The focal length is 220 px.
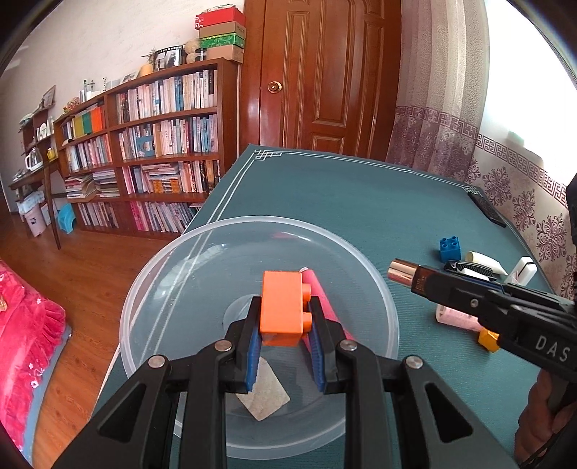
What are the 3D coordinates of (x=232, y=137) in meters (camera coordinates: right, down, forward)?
(-0.282, -0.588, 1.076)

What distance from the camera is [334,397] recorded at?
131 millimetres

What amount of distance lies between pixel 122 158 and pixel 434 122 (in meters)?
1.66

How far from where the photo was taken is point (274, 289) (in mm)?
101

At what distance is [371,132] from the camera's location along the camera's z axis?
3.439 ft

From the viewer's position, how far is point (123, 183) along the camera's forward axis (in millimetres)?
1166

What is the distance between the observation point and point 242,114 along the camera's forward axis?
3.490ft

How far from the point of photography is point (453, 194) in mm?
453

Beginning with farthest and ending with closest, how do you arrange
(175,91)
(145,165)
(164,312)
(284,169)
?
(145,165) > (175,91) > (284,169) > (164,312)

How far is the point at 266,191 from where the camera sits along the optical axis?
369 millimetres

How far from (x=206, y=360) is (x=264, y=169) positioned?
1.412 feet

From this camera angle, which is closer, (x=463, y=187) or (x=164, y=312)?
(x=164, y=312)

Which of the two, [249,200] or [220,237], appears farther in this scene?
[249,200]

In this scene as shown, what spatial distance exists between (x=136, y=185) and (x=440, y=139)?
1643 mm

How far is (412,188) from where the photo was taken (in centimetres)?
43.3

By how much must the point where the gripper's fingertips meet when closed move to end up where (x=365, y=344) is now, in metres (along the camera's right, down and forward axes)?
(0.065, 0.044, 0.027)

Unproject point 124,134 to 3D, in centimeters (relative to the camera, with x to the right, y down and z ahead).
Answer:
(-99.4, -70.1, 97.8)

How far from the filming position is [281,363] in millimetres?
154

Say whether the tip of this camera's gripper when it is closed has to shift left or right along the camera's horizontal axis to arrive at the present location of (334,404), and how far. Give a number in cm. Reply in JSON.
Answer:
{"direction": "right", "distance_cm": 3.5}

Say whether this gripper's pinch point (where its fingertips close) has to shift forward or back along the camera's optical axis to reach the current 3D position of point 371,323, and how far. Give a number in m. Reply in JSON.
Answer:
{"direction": "forward", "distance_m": 0.035}

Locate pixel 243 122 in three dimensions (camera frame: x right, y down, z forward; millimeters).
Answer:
(-230, -697, 1092)

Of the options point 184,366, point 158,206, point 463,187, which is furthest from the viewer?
point 158,206

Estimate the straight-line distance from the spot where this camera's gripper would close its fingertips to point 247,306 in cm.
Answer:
7.0

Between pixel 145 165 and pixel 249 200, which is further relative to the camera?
pixel 145 165

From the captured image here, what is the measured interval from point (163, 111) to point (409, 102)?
120.9cm

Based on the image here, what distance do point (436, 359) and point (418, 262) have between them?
136mm

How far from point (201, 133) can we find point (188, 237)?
1.04 m
